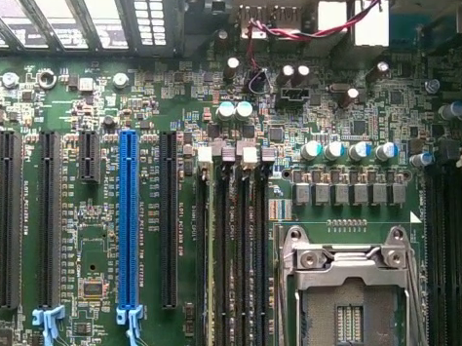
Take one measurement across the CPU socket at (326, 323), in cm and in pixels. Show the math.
Actual size: about 7.4 cm
Endpoints: (278, 323), (414, 323)
Apparent size = 414 - 278 = 136 px
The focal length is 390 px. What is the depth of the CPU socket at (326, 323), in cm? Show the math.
Distance from the camera = focal length * actual size / apparent size = 390 * 7.4 / 136 = 21.2 cm
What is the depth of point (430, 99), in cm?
21.2
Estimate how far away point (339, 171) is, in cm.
20.8
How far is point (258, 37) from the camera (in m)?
0.20
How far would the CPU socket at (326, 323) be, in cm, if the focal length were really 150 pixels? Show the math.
Distance from the camera = focal length * actual size / apparent size = 150 * 7.4 / 136 = 8.2 cm
